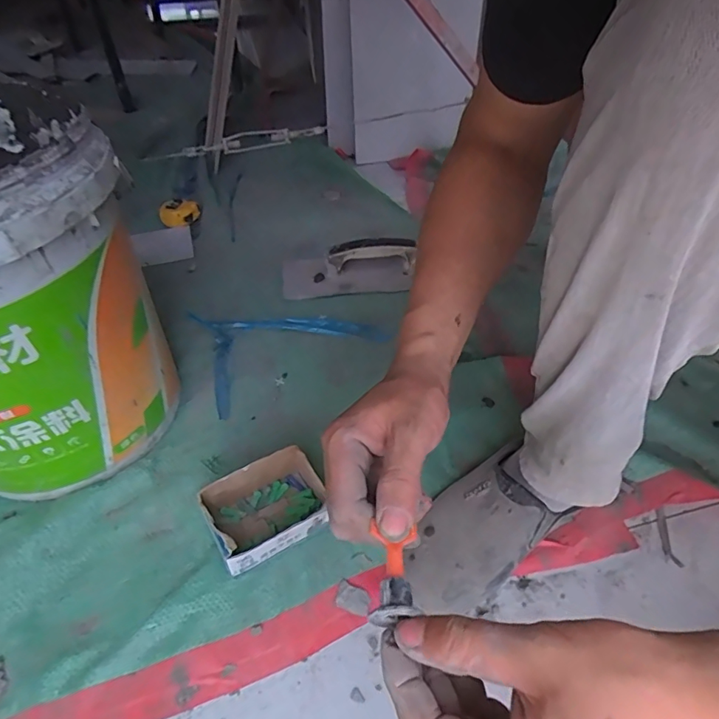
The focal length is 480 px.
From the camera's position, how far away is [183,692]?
0.437m

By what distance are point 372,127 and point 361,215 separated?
342 mm

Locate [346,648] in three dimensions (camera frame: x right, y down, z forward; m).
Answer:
(-0.012, 0.275, 0.459)

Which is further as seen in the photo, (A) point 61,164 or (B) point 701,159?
(A) point 61,164

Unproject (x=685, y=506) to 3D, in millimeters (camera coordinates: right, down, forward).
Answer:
(374, 169, 554)

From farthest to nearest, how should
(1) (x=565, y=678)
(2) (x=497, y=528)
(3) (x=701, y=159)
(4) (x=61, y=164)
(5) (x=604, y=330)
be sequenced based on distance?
(2) (x=497, y=528)
(4) (x=61, y=164)
(5) (x=604, y=330)
(1) (x=565, y=678)
(3) (x=701, y=159)

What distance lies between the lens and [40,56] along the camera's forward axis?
2.003 m

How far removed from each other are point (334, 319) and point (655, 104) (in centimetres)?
61.2

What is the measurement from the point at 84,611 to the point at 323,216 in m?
0.822

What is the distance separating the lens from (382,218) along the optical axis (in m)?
1.050

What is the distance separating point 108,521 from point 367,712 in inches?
13.27

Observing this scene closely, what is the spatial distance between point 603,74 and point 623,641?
257 mm

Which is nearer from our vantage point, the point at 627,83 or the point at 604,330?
the point at 627,83

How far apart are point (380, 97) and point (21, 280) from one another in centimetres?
107.0

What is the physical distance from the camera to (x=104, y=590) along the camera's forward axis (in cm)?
49.8

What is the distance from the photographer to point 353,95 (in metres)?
1.165

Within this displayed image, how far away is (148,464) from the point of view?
580 mm

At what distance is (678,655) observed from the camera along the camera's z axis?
0.700 ft

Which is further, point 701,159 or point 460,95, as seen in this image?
point 460,95

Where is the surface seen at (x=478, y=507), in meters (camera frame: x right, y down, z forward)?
(0.122, 0.151, 0.493)

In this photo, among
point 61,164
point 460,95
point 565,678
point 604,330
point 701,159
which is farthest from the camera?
point 460,95

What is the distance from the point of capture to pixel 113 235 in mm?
477

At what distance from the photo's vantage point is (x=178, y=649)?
45.7 centimetres
